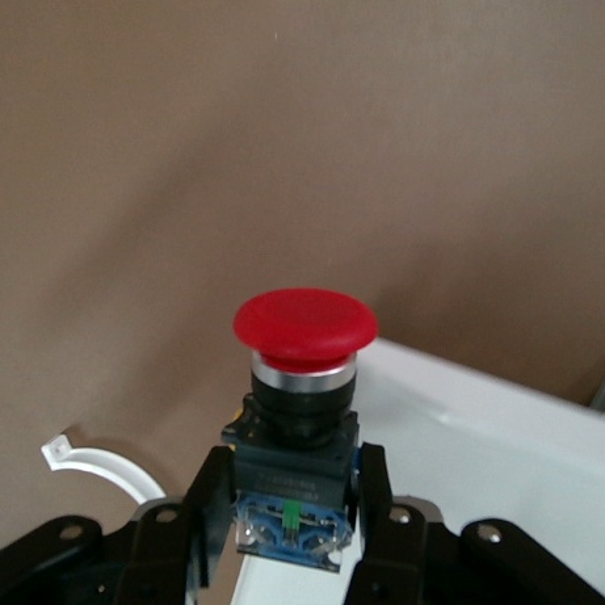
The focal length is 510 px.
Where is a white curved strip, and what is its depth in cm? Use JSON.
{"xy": [114, 467], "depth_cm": 47.8}
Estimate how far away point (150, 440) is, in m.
0.473
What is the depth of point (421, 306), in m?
0.392
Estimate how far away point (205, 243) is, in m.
0.412
